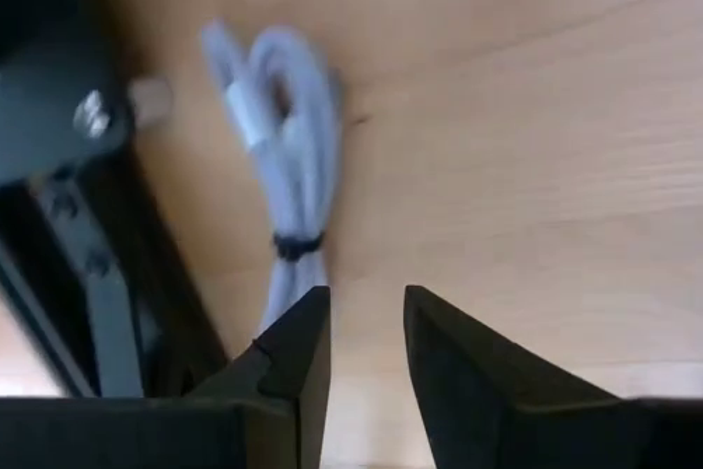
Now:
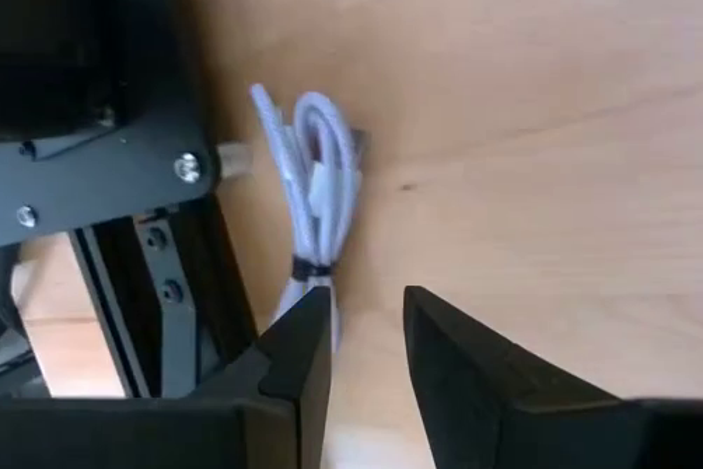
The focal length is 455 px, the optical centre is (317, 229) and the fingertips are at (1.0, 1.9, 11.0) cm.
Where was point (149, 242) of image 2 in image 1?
[54, 209]
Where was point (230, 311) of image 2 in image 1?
[167, 278]
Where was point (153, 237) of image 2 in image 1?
[59, 203]
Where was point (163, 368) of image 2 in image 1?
[97, 351]
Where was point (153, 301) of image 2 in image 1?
[69, 275]
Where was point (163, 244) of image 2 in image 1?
[73, 210]
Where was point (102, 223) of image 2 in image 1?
out of view
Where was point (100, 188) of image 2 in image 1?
out of view
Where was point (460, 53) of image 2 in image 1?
out of view
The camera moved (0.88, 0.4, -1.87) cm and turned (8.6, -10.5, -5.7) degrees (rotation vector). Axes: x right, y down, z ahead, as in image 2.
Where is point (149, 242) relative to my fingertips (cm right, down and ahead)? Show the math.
In image 1: (54, 209)
Lens distortion: small
With the camera's turn undone = (54, 209) rotated by (-8.6, 10.5, 5.7) degrees = (155, 256)
Disparity in y = 256 - 242 = 14 px
Pixels from centre = 256 - 229 = 27 px
Depth = (focal length * move down - pixels from centre * move ahead) / disparity = (455 * 0.4 - 27 * (-1.87)) / 14 = (182 - (-50.49)) / 14 = 232.49 / 14 = 16.6 cm
Right of the camera = (x - centre x) * depth / focal length = (149 - 317) * 16.6 / 455 = -6.1 cm
Down from the camera = (y - centre y) * depth / focal length = (242 - 229) * 16.6 / 455 = 0.5 cm
Offset = (right, down, depth) - fingertips = (-6.1, 0.5, 16.6) - (1.0, 1.9, 11.0) = (-7.1, -1.4, 5.6) cm
Would the fingertips close on that exact spot? no
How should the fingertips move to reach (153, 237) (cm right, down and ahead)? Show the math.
In image 1: (59, 203)
Lens distortion: small
With the camera's turn undone = (59, 203) rotated by (-8.6, 10.5, 5.7) degrees = (160, 251)
Disparity in y = 251 - 237 = 14 px
Pixels from centre = 251 - 229 = 22 px
Depth = (focal length * move down - pixels from centre * move ahead) / disparity = (455 * 0.4 - 22 * (-1.87)) / 14 = (182 - (-41.14)) / 14 = 223.14 / 14 = 15.9 cm
Right of the camera = (x - centre x) * depth / focal length = (153 - 317) * 15.9 / 455 = -5.7 cm
Down from the camera = (y - centre y) * depth / focal length = (237 - 229) * 15.9 / 455 = 0.3 cm
Offset = (right, down, depth) - fingertips = (-5.7, 0.3, 15.9) - (1.0, 1.9, 11.0) = (-6.7, -1.6, 4.9) cm
Would the fingertips close on that exact spot? no
